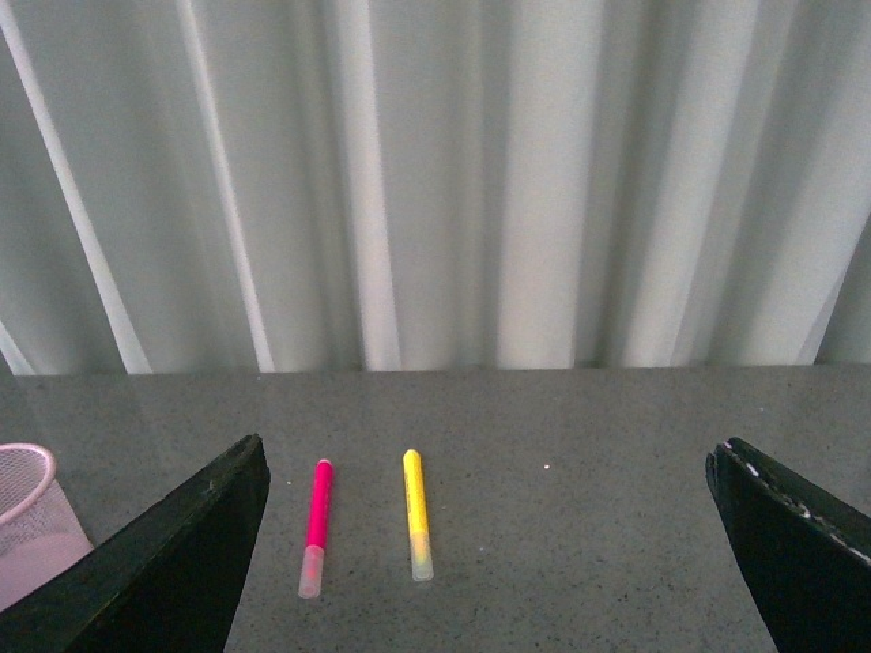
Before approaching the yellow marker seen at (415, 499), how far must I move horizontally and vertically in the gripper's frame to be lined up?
Left by 0.026 m / down by 0.283 m.
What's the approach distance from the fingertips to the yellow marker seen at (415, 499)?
About 0.251 m.
